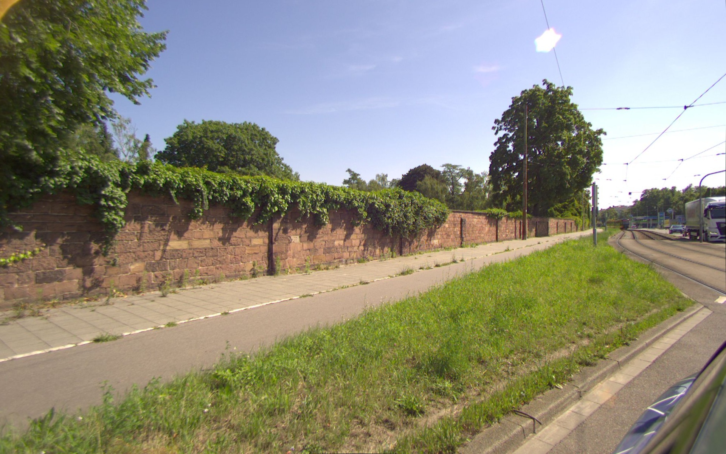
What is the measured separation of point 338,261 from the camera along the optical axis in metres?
12.4

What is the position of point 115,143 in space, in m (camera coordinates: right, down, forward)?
(-35.13, -11.01, 54.26)

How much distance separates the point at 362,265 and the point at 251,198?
14.8 feet

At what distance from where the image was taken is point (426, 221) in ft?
57.9

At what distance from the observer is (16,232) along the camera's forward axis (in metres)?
5.96

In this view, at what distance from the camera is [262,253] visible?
994 centimetres

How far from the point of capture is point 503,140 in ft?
147

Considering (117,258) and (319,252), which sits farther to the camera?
(319,252)

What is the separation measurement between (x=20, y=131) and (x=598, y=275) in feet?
180

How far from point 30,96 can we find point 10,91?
259 millimetres

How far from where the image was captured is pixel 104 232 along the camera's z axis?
6.96 meters

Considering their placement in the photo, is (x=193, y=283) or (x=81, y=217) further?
(x=193, y=283)

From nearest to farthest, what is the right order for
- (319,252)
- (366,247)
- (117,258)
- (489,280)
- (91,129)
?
(117,258) → (489,280) → (319,252) → (366,247) → (91,129)

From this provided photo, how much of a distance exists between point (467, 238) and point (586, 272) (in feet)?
41.9

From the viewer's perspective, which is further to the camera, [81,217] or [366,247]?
[366,247]

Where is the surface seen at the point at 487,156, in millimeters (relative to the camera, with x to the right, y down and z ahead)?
(14292, -7088, 41546)

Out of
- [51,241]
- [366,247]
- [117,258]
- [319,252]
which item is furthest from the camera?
[366,247]

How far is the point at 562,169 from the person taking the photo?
36.4 metres

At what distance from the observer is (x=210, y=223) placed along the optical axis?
870cm

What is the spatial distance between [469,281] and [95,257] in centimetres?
736

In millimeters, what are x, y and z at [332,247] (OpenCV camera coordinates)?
(-850, 791, 12215)

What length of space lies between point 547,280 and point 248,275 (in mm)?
6974

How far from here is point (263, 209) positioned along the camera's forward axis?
32.6 feet
